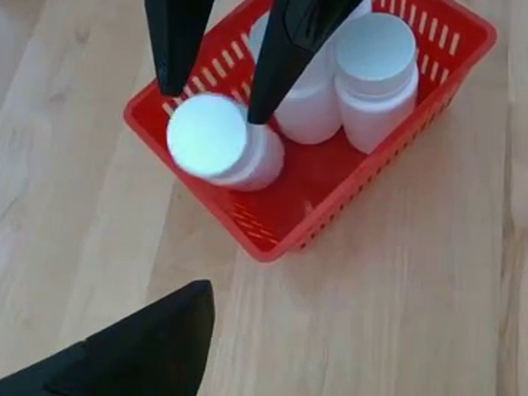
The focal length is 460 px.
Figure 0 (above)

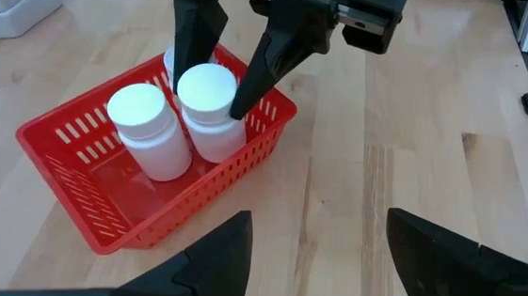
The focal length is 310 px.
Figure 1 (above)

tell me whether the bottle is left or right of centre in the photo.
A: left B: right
A: left

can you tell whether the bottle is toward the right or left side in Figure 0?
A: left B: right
B: right

